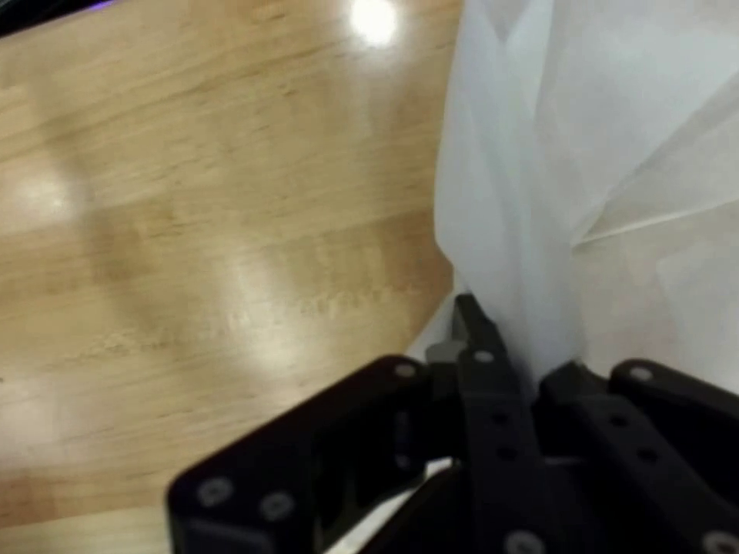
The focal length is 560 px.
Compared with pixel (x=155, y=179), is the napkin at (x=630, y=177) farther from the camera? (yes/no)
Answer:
No
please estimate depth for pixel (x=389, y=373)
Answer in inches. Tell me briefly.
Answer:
The range from the camera to pixel (x=389, y=373) is 4.7 in.
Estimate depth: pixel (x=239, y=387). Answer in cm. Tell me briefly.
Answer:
From the viewpoint of this photo, pixel (x=239, y=387) is 19.3 cm away.
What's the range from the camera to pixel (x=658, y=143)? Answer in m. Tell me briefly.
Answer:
Pixel (x=658, y=143) sits 0.164 m from the camera.
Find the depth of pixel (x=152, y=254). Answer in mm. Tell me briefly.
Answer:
Seen from the camera, pixel (x=152, y=254) lies at a depth of 200 mm.
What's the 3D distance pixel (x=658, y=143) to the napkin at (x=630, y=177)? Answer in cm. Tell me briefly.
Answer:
A string stretched from pixel (x=658, y=143) to the napkin at (x=630, y=177) would measure 1.2 cm.
